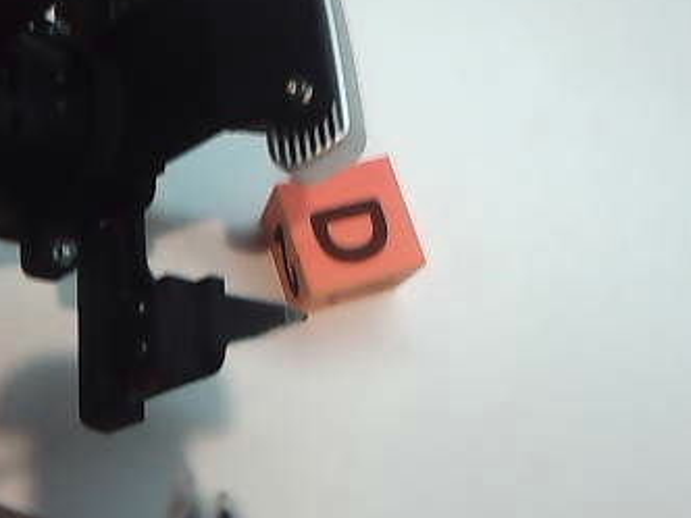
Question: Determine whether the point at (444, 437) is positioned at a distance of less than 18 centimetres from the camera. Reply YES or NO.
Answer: NO

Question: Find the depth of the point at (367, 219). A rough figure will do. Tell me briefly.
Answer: The point at (367, 219) has a depth from the camera of 39 centimetres.

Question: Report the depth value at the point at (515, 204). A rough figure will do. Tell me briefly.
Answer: The range from the camera to the point at (515, 204) is 47 centimetres.

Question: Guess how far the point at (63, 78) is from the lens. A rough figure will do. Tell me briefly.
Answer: The point at (63, 78) is at a depth of 27 centimetres.

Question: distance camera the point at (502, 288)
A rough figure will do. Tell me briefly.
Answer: The point at (502, 288) sits 45 centimetres from the camera.

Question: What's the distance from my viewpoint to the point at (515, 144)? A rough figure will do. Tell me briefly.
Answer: Seen from the camera, the point at (515, 144) lies at a depth of 47 centimetres.

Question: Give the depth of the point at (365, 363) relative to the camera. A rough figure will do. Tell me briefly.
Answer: The range from the camera to the point at (365, 363) is 43 centimetres.

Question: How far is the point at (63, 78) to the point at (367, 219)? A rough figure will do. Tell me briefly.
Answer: The point at (63, 78) and the point at (367, 219) sit about 16 centimetres from each other.

